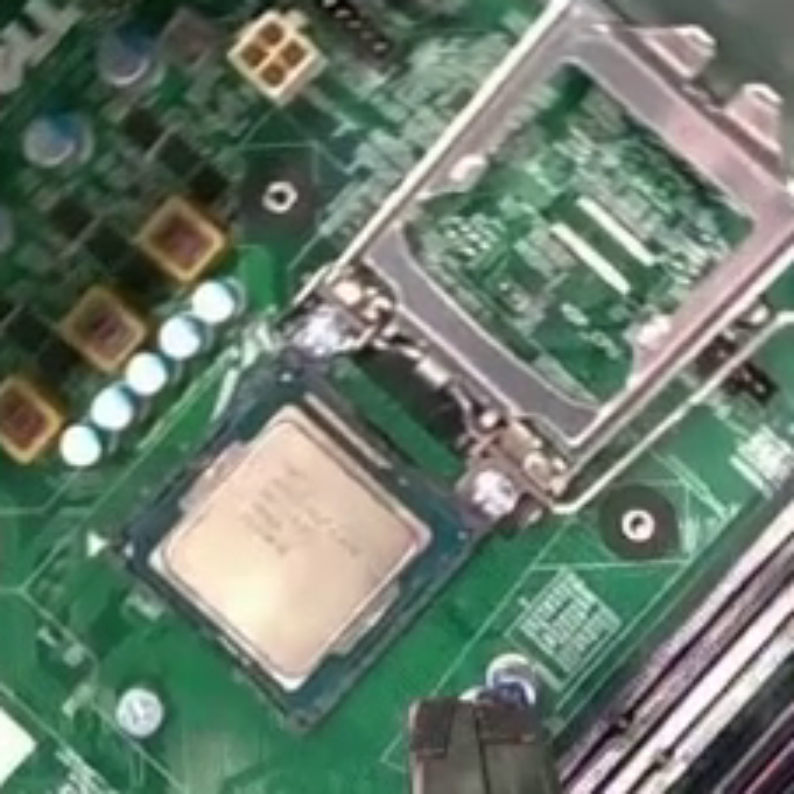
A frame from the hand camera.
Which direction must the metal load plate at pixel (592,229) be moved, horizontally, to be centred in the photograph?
Left
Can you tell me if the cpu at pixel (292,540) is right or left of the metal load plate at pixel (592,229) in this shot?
Left
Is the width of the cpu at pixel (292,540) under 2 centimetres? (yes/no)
No
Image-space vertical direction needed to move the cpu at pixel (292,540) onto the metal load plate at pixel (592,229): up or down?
Up
